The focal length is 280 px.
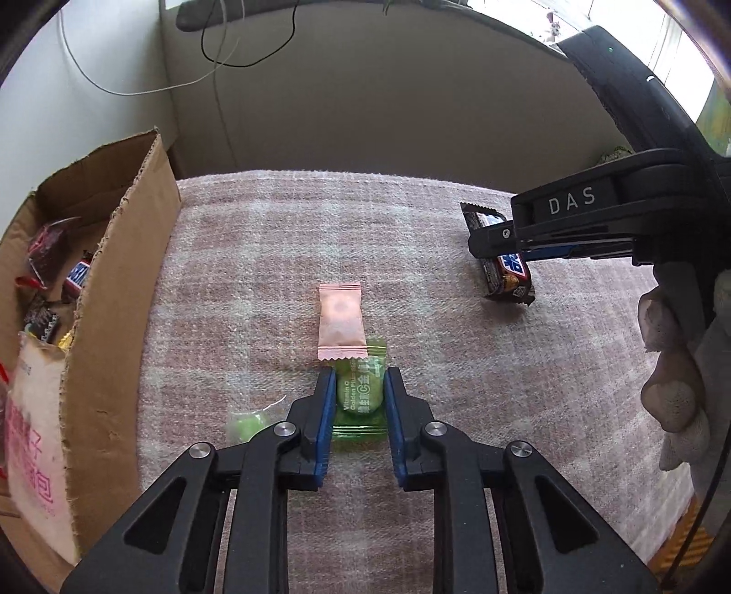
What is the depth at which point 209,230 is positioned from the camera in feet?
0.534

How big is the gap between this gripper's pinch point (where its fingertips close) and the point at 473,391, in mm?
60

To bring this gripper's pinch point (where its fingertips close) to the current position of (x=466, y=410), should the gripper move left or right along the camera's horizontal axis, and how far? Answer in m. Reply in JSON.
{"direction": "right", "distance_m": 0.054}

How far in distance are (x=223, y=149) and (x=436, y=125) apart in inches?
18.26

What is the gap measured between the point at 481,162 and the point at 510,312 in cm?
60.3

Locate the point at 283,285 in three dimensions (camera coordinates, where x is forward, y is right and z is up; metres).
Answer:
(0.149, -0.041, 0.010)

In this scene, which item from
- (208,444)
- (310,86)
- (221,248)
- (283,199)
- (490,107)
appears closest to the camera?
(208,444)

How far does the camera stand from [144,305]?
12.0 centimetres

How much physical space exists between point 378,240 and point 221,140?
0.525 m

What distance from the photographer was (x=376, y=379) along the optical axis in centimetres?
12.0

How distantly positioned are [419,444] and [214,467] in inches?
2.39

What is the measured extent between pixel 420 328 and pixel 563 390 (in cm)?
10.6

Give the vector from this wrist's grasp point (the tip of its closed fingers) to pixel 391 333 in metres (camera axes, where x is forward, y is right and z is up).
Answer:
(0.013, 0.017, 0.019)

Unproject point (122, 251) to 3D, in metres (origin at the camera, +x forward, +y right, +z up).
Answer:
(0.092, -0.108, 0.024)

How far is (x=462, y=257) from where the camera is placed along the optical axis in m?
0.176

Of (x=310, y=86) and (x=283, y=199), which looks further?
(x=310, y=86)

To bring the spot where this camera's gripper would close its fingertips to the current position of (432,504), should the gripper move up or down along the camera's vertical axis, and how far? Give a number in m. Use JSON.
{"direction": "down", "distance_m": 0.058}

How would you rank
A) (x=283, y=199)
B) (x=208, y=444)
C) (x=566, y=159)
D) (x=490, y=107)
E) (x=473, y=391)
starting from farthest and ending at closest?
(x=566, y=159) > (x=490, y=107) > (x=283, y=199) > (x=473, y=391) > (x=208, y=444)

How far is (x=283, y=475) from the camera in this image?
65 mm

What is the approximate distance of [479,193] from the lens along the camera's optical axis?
0.709 feet

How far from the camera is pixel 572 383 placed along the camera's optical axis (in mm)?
140

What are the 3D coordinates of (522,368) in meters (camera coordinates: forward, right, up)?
(0.142, 0.096, -0.038)

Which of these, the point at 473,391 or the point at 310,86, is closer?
the point at 473,391

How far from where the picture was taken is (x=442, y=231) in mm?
185

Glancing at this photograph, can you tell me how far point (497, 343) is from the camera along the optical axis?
0.148 meters

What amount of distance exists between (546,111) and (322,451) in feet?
2.551

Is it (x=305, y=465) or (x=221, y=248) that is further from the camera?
(x=221, y=248)
